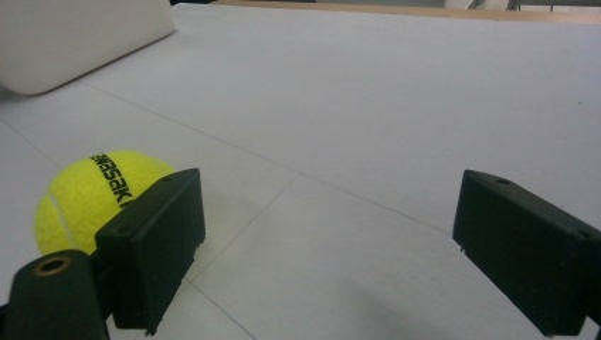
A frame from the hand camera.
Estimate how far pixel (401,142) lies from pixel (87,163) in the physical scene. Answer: It's about 183 mm.
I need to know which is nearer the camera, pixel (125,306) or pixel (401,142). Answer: Pixel (125,306) is nearer the lens.
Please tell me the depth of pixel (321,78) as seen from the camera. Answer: Close to 299 mm.
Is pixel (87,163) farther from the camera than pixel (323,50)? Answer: no
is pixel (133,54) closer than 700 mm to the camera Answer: yes
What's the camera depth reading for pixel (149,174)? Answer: 139 mm from the camera.
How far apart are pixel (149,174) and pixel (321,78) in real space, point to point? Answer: Straight line: 204 mm.
